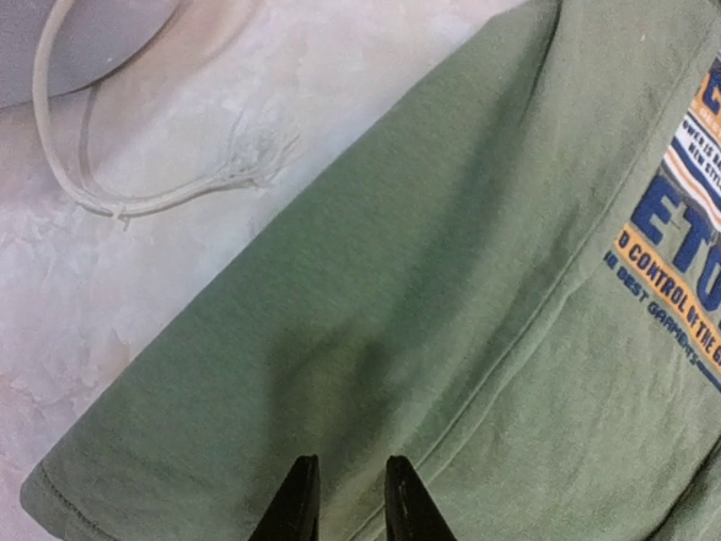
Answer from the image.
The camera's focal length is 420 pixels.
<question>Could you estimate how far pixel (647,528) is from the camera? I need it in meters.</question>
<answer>Roughly 0.124 m</answer>
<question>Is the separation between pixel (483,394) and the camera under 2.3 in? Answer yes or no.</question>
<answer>No</answer>
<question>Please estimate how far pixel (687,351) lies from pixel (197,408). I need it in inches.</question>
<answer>Roughly 7.4 in</answer>
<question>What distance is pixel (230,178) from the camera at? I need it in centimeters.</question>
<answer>Roughly 14.4 cm</answer>
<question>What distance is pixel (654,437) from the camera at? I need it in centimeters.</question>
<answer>Roughly 13.0 cm</answer>
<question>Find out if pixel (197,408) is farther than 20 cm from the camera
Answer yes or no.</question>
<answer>No</answer>
